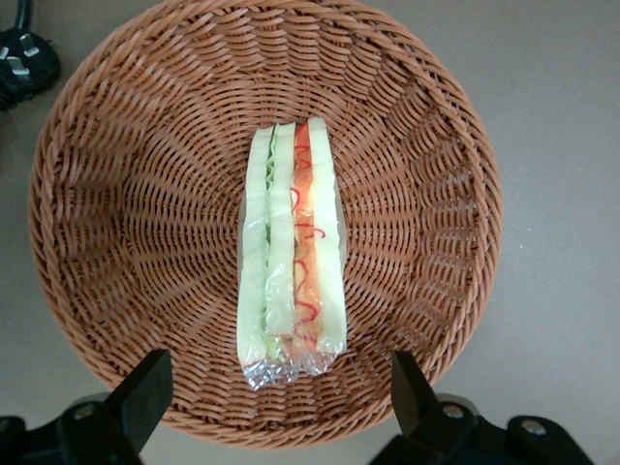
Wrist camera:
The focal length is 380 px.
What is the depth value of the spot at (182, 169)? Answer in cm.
26.3 centimeters
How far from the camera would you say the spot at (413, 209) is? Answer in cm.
27.0 centimeters
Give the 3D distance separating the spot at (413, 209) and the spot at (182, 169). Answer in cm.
16.6 centimeters
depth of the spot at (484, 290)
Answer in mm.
235 millimeters
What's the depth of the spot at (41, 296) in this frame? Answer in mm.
296 millimeters
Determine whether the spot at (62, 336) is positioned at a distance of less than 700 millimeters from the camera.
Yes
